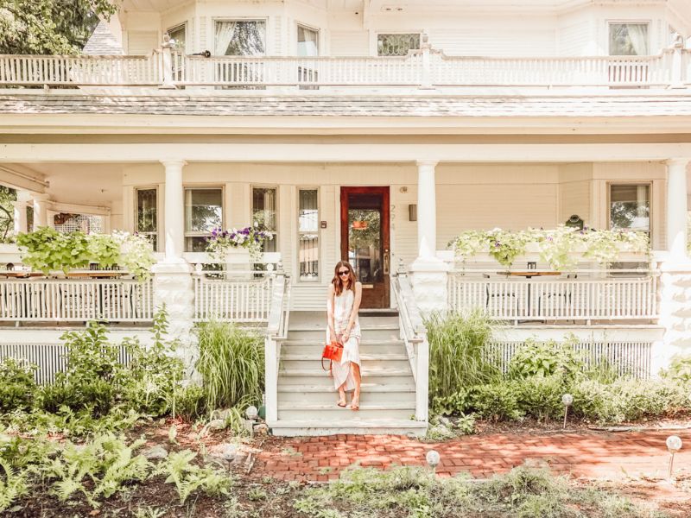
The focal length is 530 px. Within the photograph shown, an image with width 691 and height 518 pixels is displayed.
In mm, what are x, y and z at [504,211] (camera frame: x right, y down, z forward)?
(3269, -983, 10961)

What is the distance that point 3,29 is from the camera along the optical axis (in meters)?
12.0

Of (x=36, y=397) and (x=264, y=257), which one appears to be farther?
(x=264, y=257)

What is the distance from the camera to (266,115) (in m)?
7.96

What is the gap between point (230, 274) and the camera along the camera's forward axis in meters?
9.96

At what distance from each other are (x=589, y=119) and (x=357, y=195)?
4.57 metres

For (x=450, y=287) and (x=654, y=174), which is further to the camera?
(x=654, y=174)

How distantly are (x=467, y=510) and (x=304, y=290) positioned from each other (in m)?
6.77

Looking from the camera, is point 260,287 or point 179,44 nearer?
point 260,287

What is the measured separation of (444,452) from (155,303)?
15.5ft

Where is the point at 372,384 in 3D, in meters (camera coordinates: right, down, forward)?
(0.37, 1.70, 7.21)

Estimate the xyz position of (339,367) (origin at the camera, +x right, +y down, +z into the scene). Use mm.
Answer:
(-84, 1411, 6953)

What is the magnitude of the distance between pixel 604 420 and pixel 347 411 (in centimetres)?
331

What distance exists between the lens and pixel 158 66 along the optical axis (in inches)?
338

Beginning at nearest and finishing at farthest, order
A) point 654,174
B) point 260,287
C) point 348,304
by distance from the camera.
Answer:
point 348,304, point 260,287, point 654,174

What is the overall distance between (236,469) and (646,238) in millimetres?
6876

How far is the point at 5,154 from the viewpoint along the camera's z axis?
8.08m

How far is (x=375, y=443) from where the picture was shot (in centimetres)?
626

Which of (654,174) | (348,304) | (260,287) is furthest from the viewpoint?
(654,174)

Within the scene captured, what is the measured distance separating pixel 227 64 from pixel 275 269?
11.7ft

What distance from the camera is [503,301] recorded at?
8281 mm

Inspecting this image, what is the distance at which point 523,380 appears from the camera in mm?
7332

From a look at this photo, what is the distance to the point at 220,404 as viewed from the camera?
7035 mm
